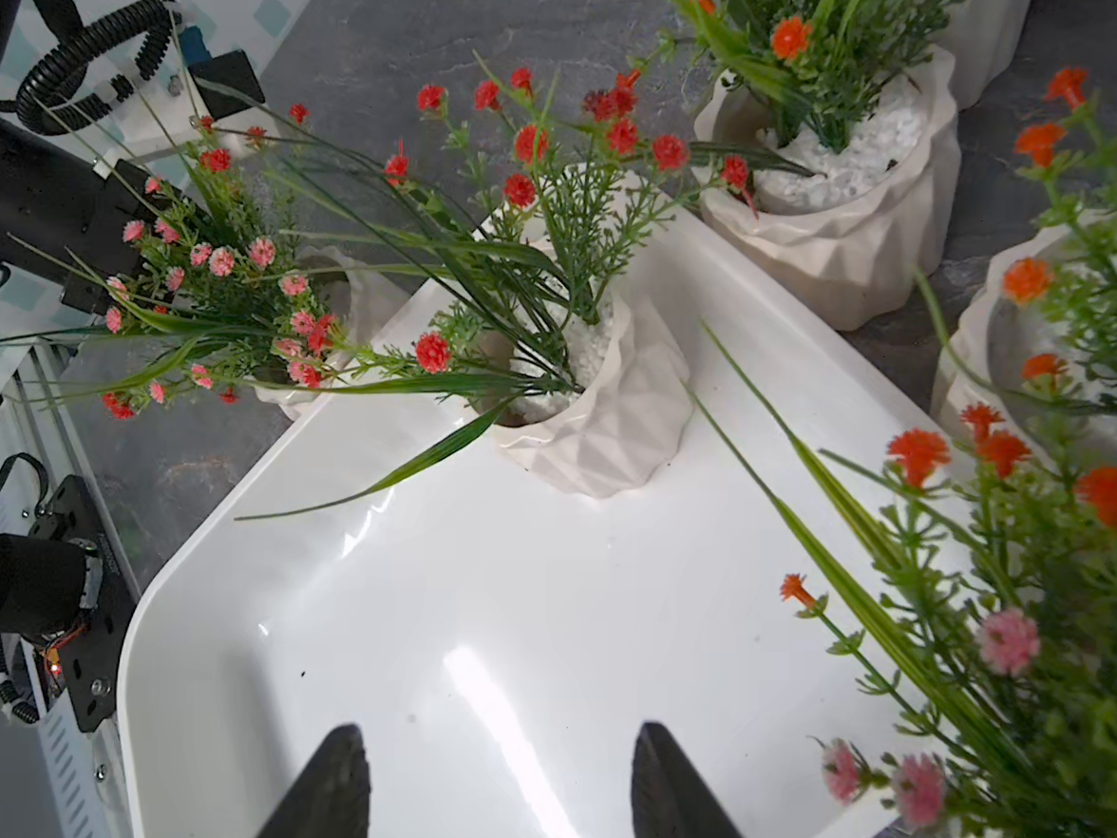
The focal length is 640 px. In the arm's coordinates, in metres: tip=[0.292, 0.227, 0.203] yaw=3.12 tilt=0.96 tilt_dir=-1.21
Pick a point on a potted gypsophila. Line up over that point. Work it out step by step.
Potted gypsophila: at (849, 226)
Where the gripper would land: (736, 736)
Offset right in the image ≈ 0.069 m
Offset up in the image ≈ 0.151 m
Image right, in the arm's axes = (cos(yaw), sin(yaw)) = (cos(3.12), sin(3.12)) = (-1.000, 0.022)
Image up, in the arm's axes = (-sin(yaw), cos(yaw)) = (-0.022, -1.000)
Move = offset right * image right + offset up * image up = 0.069 * (-1.000, 0.022) + 0.151 * (-0.022, -1.000) = (-0.072, -0.149) m
Goal = tip + move = (0.292, 0.227) + (-0.072, -0.149) = (0.220, 0.078) m
Length of the move = sqrt((-0.072)^2 + (-0.149)^2) = 0.165 m
Lined up before moving (within 0.02 m)? 0.165 >= 0.02, so no
